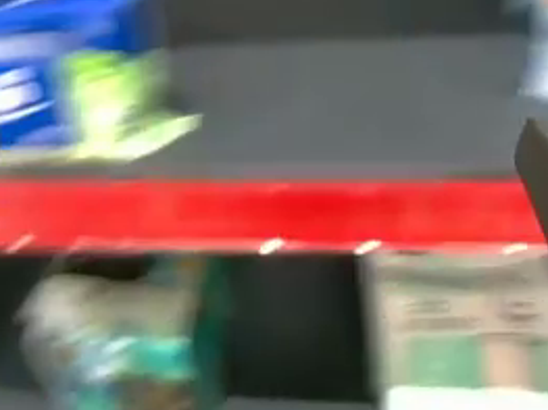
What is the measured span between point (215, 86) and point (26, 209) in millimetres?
144

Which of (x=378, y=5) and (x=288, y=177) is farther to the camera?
(x=378, y=5)

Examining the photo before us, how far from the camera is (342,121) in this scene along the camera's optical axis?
1.340 feet

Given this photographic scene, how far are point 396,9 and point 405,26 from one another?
2.6cm

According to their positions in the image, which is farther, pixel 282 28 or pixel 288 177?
pixel 282 28

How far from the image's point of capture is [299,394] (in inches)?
28.72

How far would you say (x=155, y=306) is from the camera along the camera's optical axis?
22.30 inches

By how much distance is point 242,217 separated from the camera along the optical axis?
0.39 meters

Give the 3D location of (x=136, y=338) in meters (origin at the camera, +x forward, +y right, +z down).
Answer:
(0.559, -0.114, 0.109)

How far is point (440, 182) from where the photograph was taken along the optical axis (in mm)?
370

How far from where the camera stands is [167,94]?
1.442ft

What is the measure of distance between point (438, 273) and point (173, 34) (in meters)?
0.36

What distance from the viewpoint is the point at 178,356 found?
0.57m

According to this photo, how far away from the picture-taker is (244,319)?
31.36 inches

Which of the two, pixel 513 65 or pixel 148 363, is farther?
pixel 148 363

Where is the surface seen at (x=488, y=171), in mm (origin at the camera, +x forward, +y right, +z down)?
(371, 110, -18)

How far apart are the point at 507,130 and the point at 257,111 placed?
14.3cm
